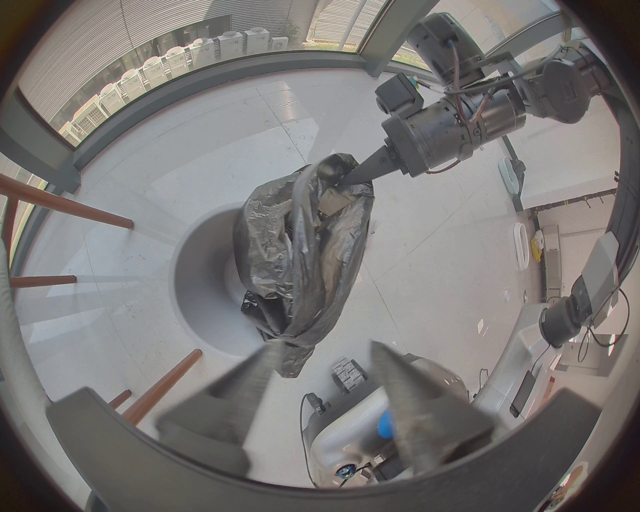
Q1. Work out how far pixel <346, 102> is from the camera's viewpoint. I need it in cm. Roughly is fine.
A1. 59 cm from the camera.

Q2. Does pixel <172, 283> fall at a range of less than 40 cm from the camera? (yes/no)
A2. Yes

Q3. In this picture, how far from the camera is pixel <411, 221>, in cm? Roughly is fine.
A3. The depth is 62 cm.

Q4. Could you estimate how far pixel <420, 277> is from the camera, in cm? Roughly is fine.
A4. The depth is 62 cm.

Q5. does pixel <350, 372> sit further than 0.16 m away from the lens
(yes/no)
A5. Yes

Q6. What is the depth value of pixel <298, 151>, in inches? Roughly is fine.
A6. Estimated at 20 in.

